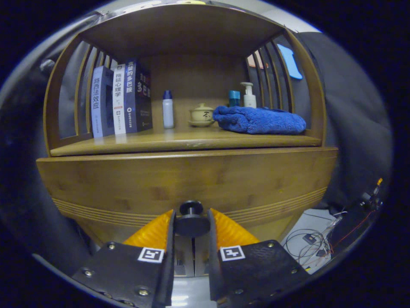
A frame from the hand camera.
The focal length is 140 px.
* **the bottle at (168,109) camera range (inches):** 16.0
* **the bench at (180,141) depth estimate (inches):** 6.9
* **est. distance the blue towel at (259,120) to the lidded cup at (201,114) (inches):** 8.8
* **depth of the blue towel at (259,120) (inches):** 8.8
